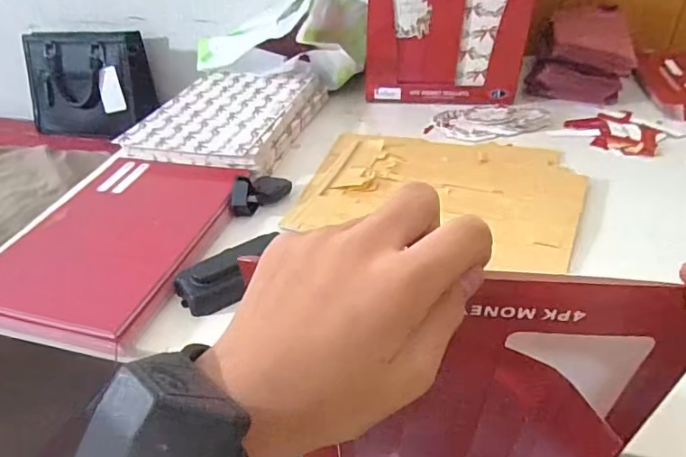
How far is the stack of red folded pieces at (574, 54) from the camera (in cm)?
69.5
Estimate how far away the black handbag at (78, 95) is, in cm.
105.4
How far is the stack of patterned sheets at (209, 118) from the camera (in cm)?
66.9
